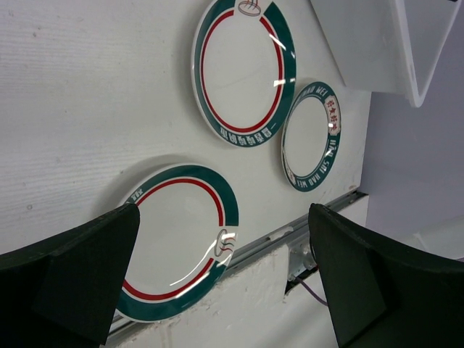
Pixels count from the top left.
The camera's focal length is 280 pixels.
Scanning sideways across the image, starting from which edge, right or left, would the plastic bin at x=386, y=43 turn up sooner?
right
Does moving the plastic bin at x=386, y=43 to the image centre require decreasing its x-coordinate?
yes
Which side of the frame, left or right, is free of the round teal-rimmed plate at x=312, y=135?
left
